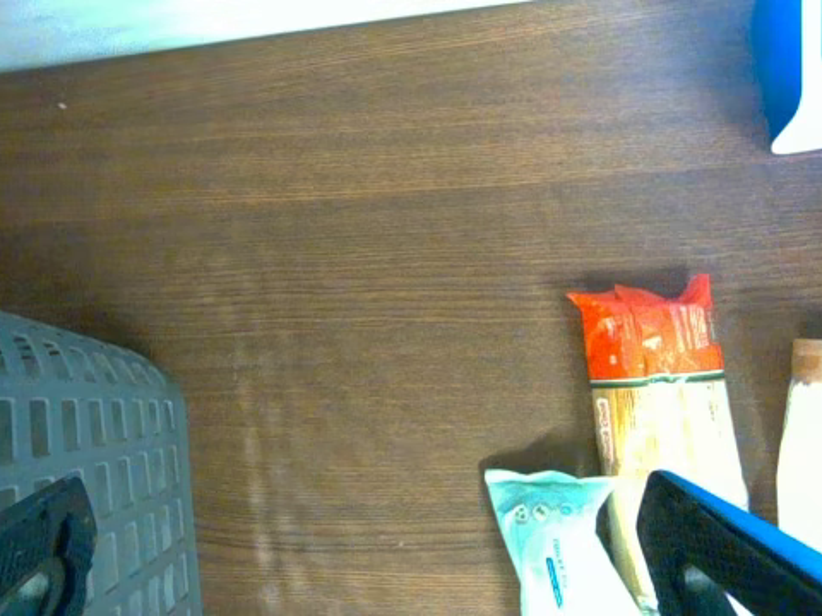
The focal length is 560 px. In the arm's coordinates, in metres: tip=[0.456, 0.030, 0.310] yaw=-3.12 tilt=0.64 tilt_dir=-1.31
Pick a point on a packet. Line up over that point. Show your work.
Packet: pixel (548, 503)
Going straight down, the gripper lands at: (441, 424)
Gap right in the picture ≈ 0.071 m
Gap up in the picture ≈ -0.050 m
Picture right, in the arm's axes = (cos(yaw), sin(yaw)) = (cos(-3.12), sin(-3.12)) = (-1.000, -0.022)
Picture up, in the arm's axes = (-sin(yaw), cos(yaw)) = (0.022, -1.000)
Move = gap right × picture right + gap up × picture up = 0.071 × (-1.000, -0.022) + (-0.050) × (0.022, -1.000) = (-0.072, 0.048) m
Goal = tip + move = (0.456, 0.030) + (-0.072, 0.048) = (0.384, 0.078) m
Distance to move = √((-0.072)² + 0.048²) = 0.087 m
Lined up to begin with (within 0.02 m)? 0.087 ≥ 0.02, so no
